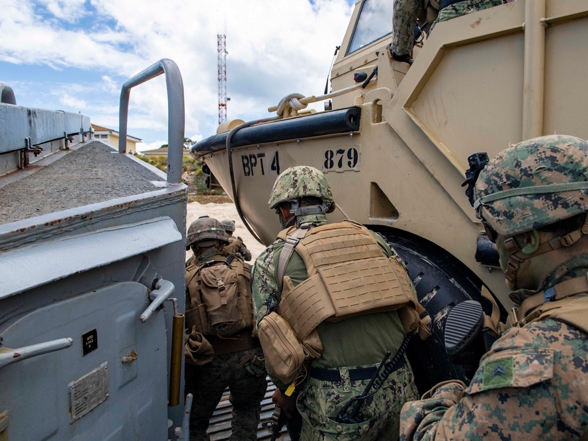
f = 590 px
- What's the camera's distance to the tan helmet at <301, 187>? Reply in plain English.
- I'd estimate 2.69 m.
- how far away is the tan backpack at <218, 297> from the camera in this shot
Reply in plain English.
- It's roughly 3.03 m from the lens.
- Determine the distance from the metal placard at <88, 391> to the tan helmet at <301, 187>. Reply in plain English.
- Somewhere around 1.32 m.
